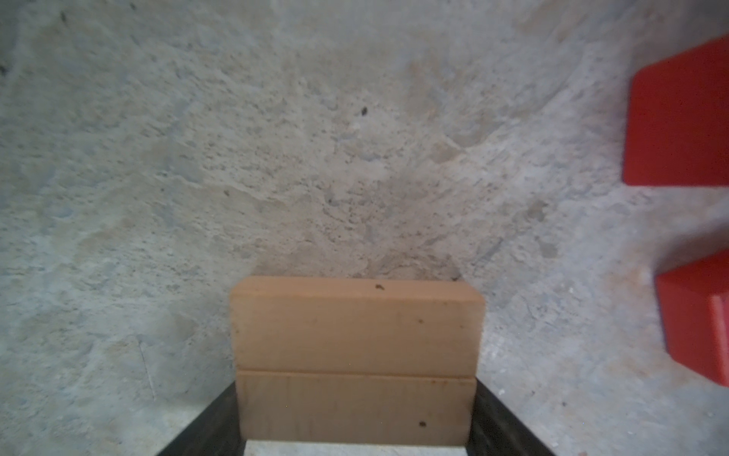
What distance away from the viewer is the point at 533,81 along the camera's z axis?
7.3 centimetres

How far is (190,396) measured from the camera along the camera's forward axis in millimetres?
99

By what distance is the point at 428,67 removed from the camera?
73mm

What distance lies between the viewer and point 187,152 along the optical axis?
80 mm

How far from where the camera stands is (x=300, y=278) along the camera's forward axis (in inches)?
3.27

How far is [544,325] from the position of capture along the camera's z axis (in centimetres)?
8.8

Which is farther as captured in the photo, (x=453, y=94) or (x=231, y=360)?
(x=231, y=360)

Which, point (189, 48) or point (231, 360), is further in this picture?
point (231, 360)

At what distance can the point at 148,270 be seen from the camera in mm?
88

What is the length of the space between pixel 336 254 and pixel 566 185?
0.243 feet

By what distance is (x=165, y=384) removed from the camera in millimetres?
98

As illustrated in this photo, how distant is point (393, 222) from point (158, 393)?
10.8 cm

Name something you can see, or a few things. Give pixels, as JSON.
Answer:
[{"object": "plain tan wooden bars", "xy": [354, 355]}]

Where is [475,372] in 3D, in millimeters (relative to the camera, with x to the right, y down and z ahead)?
(35, 35, 74)

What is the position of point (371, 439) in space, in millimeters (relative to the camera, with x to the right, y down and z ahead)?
(5, 56, 77)

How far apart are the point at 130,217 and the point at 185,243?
0.019m

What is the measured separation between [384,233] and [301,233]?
0.089 ft
